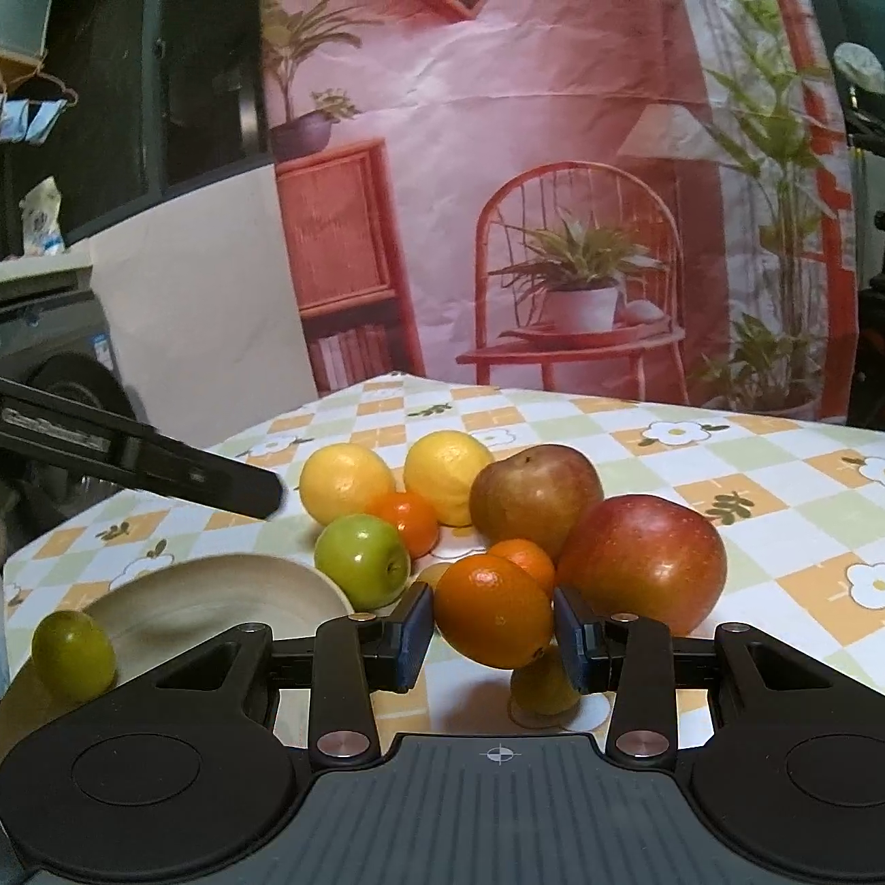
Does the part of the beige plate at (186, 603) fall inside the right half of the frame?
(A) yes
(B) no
(B)
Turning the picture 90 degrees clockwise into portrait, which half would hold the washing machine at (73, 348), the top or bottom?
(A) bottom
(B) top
(B)
